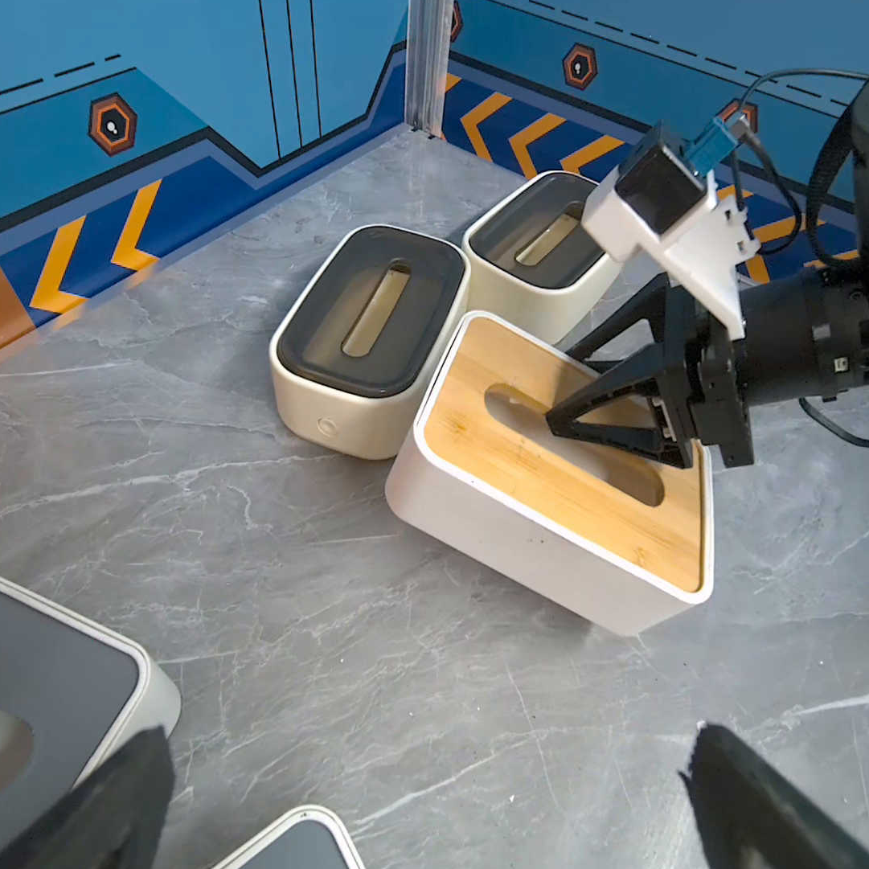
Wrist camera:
> How far off are the gripper fingertips from the bamboo-topped tissue box near (588, 522) in centimeters? Just the number.
20.5
